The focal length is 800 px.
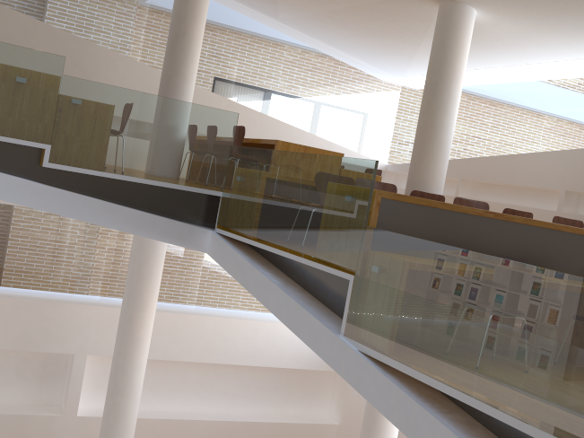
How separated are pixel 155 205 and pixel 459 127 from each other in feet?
18.7

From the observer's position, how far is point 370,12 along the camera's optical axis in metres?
10.3

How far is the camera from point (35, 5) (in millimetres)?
11294

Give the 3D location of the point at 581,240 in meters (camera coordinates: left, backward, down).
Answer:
(-2.30, -6.15, 0.17)

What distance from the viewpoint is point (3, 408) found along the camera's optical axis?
11695 millimetres

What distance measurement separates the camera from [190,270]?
12.5 metres

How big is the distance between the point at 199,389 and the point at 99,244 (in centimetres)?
292

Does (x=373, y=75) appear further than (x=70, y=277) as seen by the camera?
Yes

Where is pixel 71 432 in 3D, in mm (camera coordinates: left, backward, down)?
(3205, -11868, 3109)

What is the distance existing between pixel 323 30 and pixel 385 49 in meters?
0.99

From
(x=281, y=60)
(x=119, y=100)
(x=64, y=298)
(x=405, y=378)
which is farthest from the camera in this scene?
(x=281, y=60)

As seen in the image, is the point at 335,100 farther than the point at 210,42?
Yes

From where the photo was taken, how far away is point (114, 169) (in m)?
7.26

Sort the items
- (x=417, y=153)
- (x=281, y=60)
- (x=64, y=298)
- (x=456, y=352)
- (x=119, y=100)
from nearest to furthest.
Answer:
1. (x=456, y=352)
2. (x=119, y=100)
3. (x=417, y=153)
4. (x=64, y=298)
5. (x=281, y=60)

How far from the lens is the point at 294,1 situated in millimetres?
10984

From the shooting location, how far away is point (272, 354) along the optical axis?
12.9 m

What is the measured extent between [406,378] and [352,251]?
995 millimetres

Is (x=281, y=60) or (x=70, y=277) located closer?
(x=70, y=277)

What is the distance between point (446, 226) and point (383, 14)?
527 cm

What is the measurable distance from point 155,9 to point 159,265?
159 inches

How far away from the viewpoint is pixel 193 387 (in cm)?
1295

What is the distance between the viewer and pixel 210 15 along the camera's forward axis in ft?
40.1

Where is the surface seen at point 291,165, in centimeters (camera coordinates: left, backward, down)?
(0, -647, -43)
